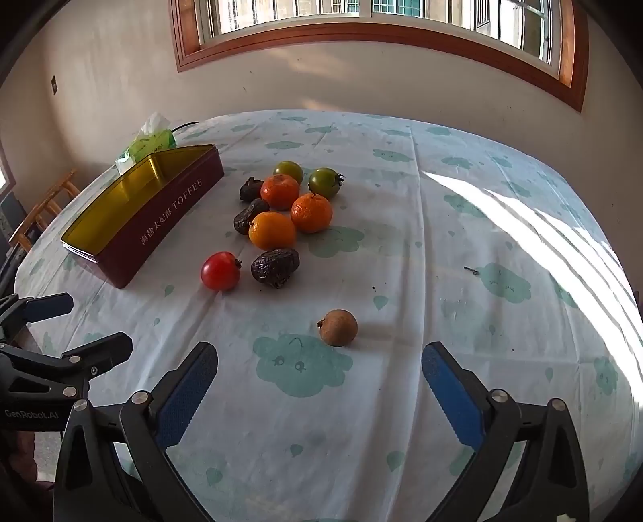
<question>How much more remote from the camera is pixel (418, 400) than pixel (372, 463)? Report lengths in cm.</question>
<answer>2.4 cm.</answer>
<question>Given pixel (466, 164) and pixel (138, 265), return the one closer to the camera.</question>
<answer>Pixel (138, 265).</answer>
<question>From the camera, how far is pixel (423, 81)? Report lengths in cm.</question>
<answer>53.1 cm.</answer>
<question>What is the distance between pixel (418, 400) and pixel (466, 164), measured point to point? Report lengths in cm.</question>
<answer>39.9 cm.</answer>
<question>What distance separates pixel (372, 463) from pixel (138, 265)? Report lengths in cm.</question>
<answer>28.4 cm.</answer>
